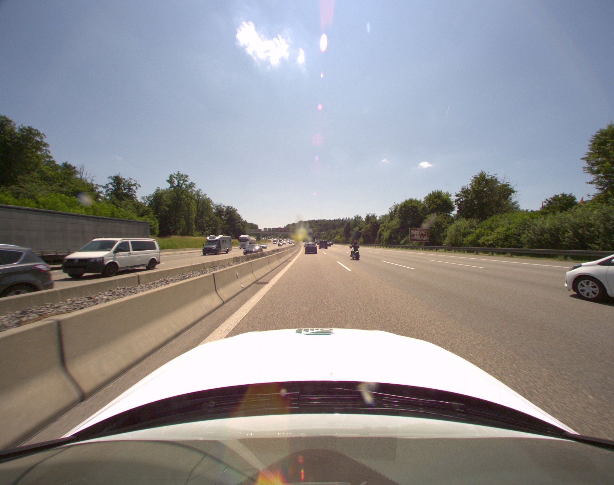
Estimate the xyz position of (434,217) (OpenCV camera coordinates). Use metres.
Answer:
(23.07, -4.32, 42.93)

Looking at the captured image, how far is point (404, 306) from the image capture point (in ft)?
17.2

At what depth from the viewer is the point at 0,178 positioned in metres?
45.5

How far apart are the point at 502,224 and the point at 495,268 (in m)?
22.7

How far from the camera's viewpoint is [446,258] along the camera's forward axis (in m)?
18.6

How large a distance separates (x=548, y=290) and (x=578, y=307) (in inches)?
76.0

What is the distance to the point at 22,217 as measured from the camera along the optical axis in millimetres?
13758

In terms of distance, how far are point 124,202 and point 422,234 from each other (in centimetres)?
6856

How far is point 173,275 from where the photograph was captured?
7.23 meters

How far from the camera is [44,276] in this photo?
5.70 meters

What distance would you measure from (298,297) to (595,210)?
25.8 meters

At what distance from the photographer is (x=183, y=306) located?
4334 millimetres

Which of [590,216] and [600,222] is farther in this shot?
[590,216]

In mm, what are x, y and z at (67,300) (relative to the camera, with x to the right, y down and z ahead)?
(-4294, 1028, 4043)

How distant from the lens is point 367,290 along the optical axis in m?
7.14

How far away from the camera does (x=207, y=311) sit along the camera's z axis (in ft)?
16.0

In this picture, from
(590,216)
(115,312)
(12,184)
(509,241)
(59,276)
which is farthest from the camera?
(12,184)

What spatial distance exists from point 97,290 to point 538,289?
1120 centimetres

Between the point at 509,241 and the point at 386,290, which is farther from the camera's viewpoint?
the point at 509,241

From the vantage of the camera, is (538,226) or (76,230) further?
(538,226)

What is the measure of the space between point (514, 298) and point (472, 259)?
13.2 metres

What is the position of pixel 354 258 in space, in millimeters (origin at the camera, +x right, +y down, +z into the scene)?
(3737, 1534, 19997)

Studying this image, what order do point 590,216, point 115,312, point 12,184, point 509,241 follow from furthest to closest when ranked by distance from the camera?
point 12,184 → point 509,241 → point 590,216 → point 115,312
